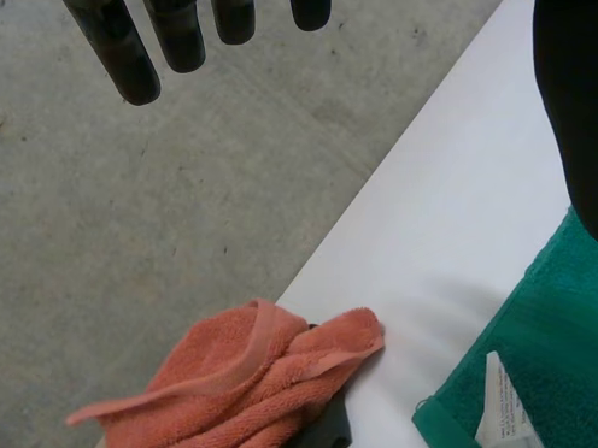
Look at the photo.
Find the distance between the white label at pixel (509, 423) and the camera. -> About 22.3 centimetres
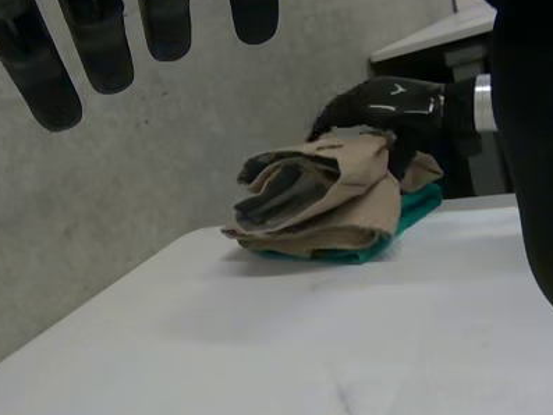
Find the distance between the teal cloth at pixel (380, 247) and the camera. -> About 65.1 centimetres
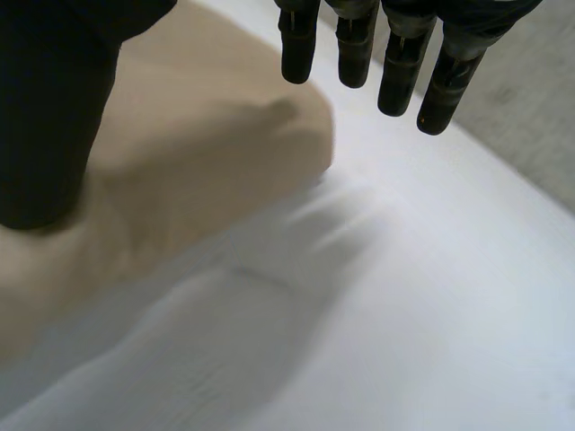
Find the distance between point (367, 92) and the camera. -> About 46.4 centimetres
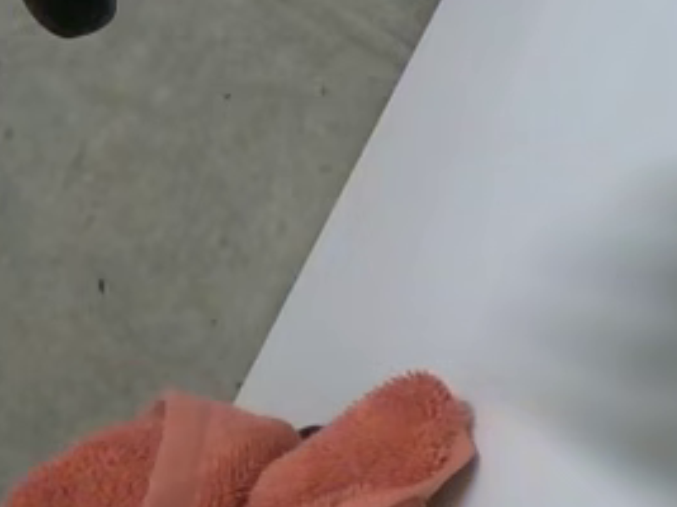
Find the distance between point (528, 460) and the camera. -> About 27.9 centimetres
